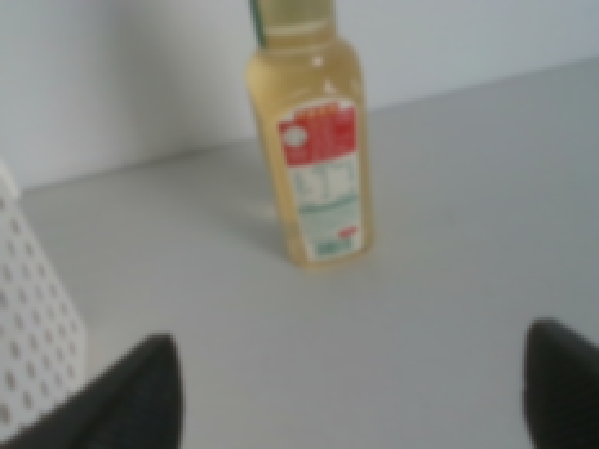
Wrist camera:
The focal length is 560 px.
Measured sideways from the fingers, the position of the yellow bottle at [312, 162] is 2 centimeters left.
